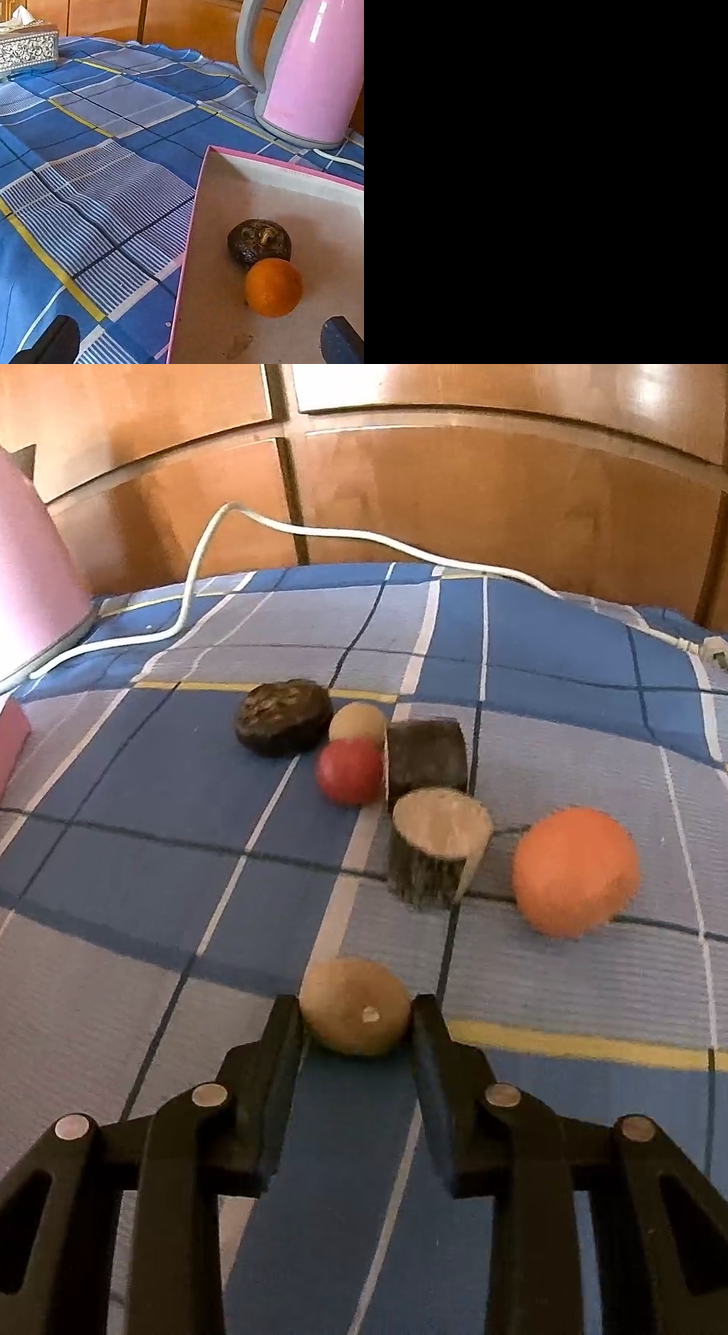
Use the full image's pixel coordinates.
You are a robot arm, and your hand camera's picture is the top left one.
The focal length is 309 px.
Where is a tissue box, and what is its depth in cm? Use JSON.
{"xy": [14, 50], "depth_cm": 40.8}
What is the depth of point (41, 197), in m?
0.24
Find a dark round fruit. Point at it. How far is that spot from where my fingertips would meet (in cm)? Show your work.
Where the fingertips would meet: at (198, 308), depth ~ 13.1 cm
Dark round fruit: at (258, 242), depth ~ 21.7 cm
Forward = object depth - fingertip depth = 21.7 - 13.1 = 8.6 cm
Right of the fingertips ~ 4.3 cm
Down from the fingertips ~ -2.5 cm
Distance = sqrt(forward**2 + right**2 + down**2) = sqrt(8.6**2 + 4.3**2 + (-2.5)**2) = 9.9 cm
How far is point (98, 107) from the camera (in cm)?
39.3
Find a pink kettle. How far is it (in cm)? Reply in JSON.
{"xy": [308, 57], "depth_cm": 32.0}
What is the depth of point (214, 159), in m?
0.29
